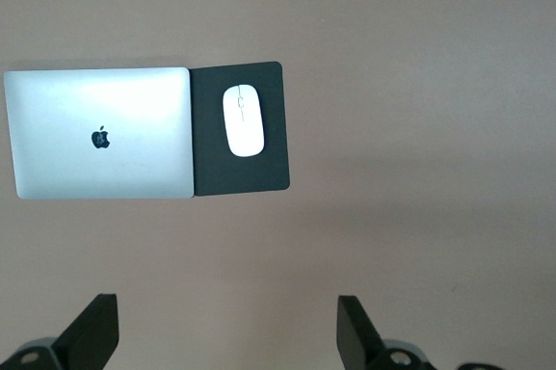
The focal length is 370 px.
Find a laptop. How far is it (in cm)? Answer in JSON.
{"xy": [96, 133], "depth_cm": 60.7}
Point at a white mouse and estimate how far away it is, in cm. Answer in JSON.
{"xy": [240, 101], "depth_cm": 59.3}
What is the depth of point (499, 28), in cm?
57.9
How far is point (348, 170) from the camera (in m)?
0.619
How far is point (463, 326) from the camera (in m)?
0.659
